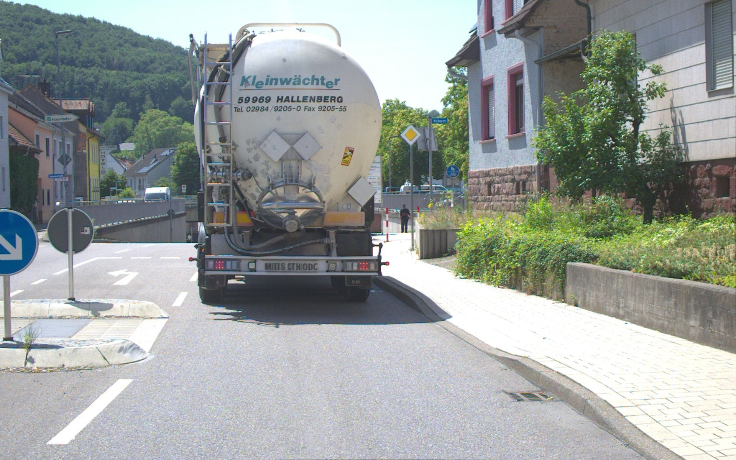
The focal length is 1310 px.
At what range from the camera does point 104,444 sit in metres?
8.06

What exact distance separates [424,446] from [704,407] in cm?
209

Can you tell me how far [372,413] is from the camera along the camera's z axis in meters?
9.37

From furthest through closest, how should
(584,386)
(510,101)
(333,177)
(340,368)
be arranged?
(510,101) → (333,177) → (340,368) → (584,386)

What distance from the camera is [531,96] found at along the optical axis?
32.9 metres

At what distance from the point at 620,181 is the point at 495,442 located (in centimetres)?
1274

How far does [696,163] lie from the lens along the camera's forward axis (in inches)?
807

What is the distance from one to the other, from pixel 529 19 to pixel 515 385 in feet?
65.6

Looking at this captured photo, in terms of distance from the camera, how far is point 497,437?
335 inches

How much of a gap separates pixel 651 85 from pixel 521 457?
14433 millimetres

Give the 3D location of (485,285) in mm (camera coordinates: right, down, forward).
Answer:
(1871, 931, 20582)

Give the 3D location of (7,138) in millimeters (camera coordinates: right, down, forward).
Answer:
(-18968, -4558, 69615)

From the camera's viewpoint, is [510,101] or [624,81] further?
[510,101]

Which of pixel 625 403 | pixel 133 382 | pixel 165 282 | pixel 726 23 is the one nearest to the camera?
pixel 625 403

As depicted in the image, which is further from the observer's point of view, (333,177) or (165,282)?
(165,282)

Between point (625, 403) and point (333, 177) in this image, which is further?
point (333, 177)

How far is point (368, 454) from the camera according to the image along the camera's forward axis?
793cm

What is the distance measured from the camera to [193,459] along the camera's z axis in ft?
25.0

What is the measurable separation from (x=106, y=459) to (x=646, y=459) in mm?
3172

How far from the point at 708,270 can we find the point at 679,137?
298 inches

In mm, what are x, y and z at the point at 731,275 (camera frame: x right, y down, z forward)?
(3562, 489, 12789)

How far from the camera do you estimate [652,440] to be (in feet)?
26.9

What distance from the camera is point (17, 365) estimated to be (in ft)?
37.7
